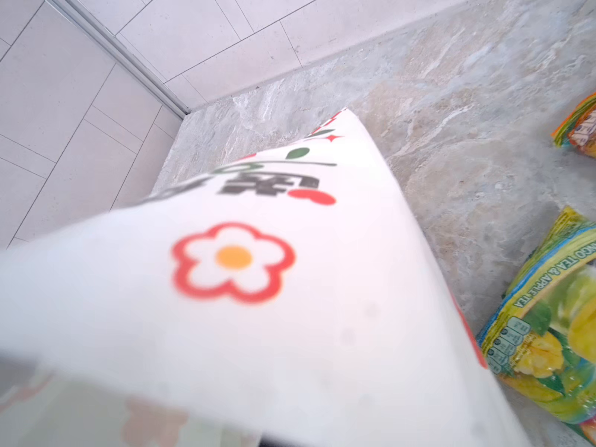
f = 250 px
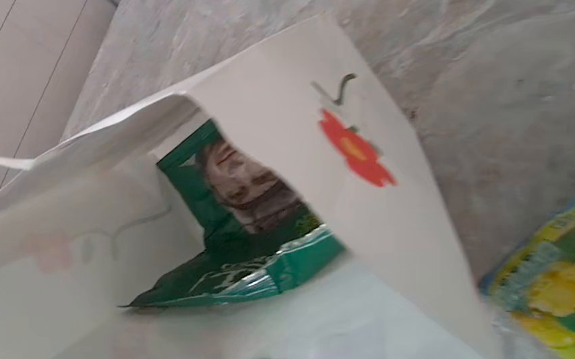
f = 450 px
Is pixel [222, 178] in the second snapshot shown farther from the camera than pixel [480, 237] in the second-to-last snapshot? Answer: yes
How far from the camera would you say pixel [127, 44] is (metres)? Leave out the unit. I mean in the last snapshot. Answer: 0.728
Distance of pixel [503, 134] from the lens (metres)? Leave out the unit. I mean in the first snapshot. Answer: 0.260
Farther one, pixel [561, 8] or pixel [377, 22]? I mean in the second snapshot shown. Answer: pixel [377, 22]
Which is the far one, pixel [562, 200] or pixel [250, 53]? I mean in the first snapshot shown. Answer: pixel [250, 53]
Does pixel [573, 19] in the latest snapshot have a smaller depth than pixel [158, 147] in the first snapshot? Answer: yes
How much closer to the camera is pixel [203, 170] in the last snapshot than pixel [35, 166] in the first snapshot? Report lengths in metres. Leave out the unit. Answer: 0.101
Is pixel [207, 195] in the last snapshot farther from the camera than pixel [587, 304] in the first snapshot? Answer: yes
